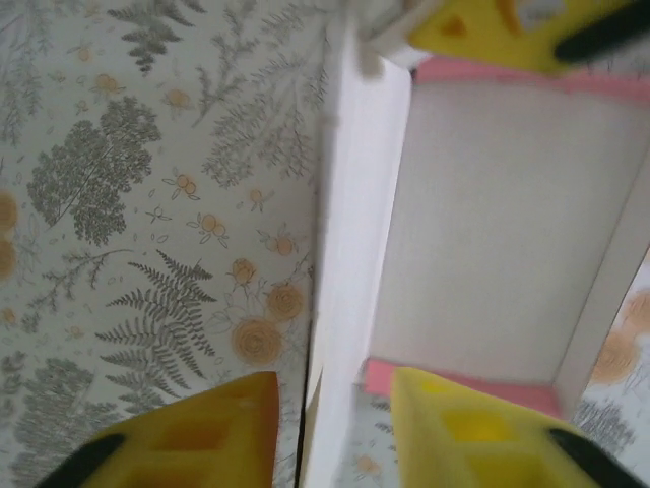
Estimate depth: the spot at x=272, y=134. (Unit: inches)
11.2 in

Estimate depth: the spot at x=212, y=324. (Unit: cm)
31.4 cm

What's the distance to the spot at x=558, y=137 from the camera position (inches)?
10.0 in

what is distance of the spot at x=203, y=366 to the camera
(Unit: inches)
12.6 in

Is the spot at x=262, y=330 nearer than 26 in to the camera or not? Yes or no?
Yes

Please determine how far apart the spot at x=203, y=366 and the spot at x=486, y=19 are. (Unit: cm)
31.3 cm

